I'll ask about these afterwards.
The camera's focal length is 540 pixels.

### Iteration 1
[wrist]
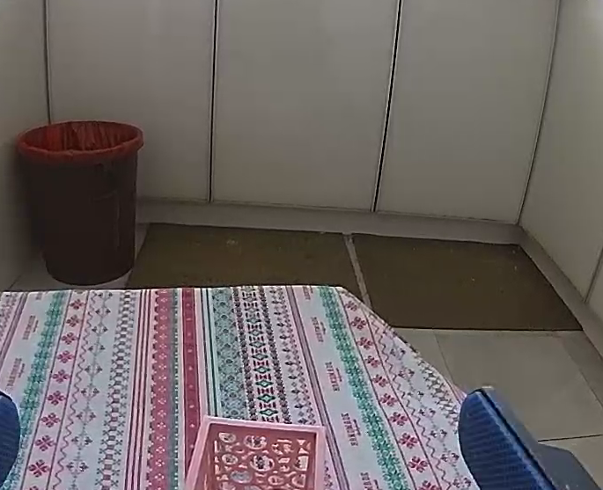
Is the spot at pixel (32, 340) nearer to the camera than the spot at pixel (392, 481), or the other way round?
Going with the spot at pixel (392, 481).
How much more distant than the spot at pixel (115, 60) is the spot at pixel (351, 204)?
Around 20.7 cm, I think.
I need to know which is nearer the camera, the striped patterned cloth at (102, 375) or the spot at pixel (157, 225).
The striped patterned cloth at (102, 375), it seems.

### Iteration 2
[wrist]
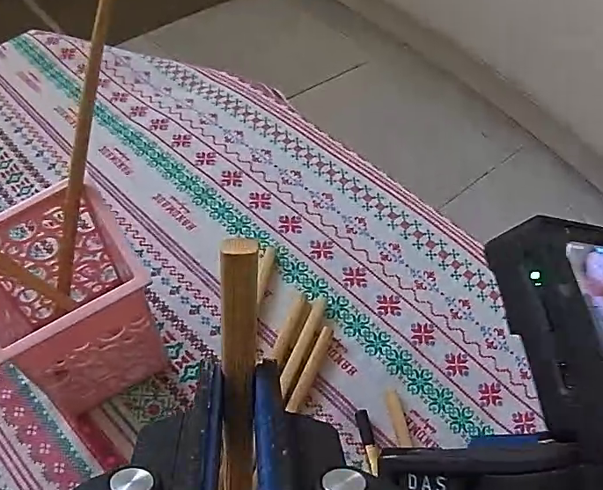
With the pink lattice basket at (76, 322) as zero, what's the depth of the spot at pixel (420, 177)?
The spot at pixel (420, 177) is 54.7 cm farther back.
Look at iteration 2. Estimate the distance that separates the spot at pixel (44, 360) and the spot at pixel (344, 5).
Approximately 97.3 cm.
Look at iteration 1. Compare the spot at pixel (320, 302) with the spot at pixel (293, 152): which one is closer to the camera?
Closer: the spot at pixel (320, 302)
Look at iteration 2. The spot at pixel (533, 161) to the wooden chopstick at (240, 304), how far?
roughly 80.4 cm
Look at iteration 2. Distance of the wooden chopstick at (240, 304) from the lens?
Around 10.3 cm.
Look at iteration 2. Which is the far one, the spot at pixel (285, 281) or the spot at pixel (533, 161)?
Farther: the spot at pixel (533, 161)
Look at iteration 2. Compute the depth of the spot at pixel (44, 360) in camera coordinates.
I'd estimate 21.5 cm.
